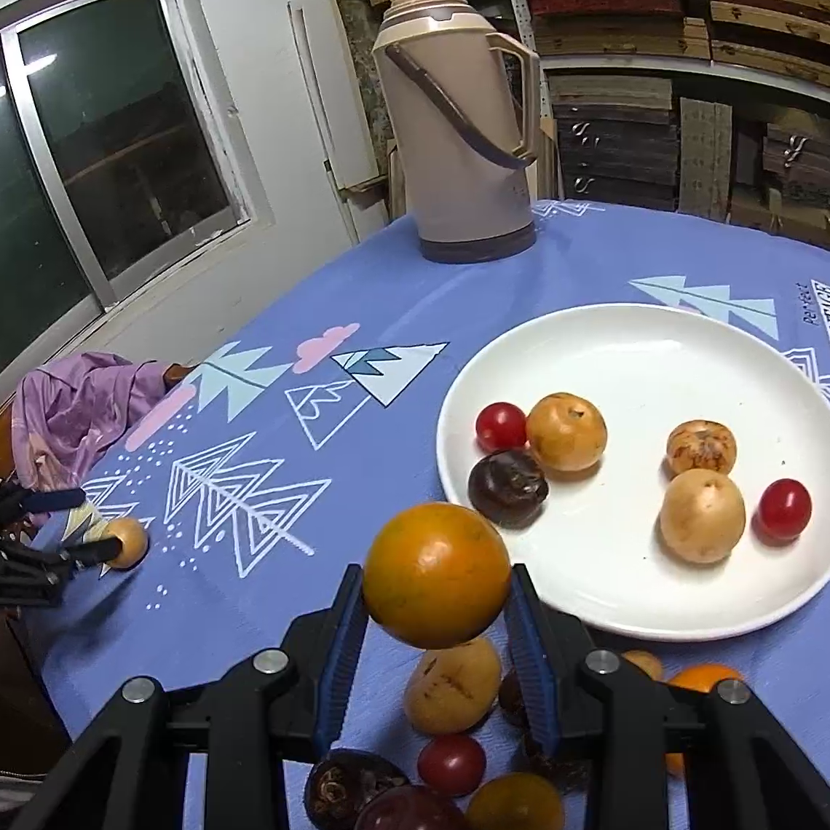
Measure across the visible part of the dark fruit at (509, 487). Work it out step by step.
Real size ≈ 3.9 cm
Edges: (477, 463), (538, 509)
Apparent size = sqrt((538 - 477)^2 + (509 - 463)^2) = 76 px
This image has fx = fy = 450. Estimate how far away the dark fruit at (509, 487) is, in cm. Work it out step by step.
Distance = focal length * real size / apparent size = 450 * 3.9 / 76 = 23.1 cm
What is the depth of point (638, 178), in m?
1.07
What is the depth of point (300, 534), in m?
0.27
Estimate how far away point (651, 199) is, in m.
1.10
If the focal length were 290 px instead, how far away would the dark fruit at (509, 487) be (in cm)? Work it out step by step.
Distance = focal length * real size / apparent size = 290 * 3.9 / 76 = 14.9 cm
